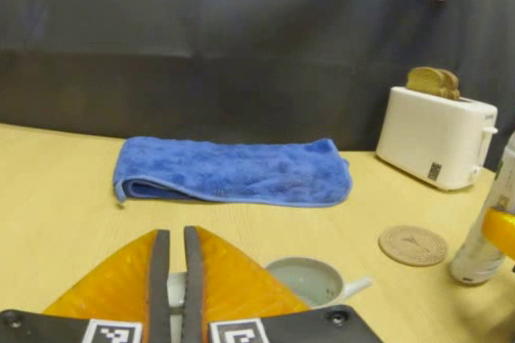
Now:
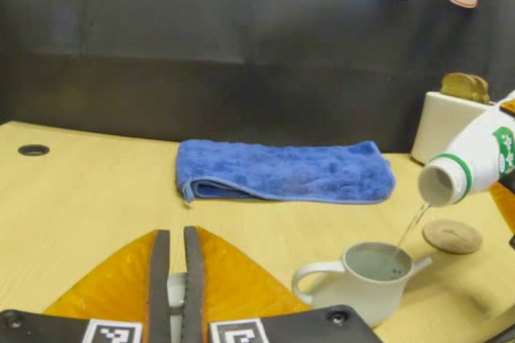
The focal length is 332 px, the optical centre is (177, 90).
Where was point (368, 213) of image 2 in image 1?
[318, 217]
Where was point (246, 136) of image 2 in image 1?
[196, 133]
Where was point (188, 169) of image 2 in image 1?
[124, 167]
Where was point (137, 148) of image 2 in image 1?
[83, 146]
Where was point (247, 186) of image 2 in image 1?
[184, 186]
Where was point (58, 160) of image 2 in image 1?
[3, 157]
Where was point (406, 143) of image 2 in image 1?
[371, 141]
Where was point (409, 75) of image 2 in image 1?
[373, 69]
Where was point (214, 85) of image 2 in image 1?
[161, 80]
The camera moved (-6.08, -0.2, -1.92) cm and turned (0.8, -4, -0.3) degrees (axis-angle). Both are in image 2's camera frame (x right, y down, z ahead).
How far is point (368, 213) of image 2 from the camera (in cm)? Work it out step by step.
Same point in image 1: (318, 217)
Lens distortion: too large to triangulate
Estimated depth ≈ 39.8 cm
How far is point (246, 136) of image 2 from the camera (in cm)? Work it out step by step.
Same point in image 1: (196, 133)
Lens distortion: too large to triangulate
Estimated depth ≈ 69.8 cm
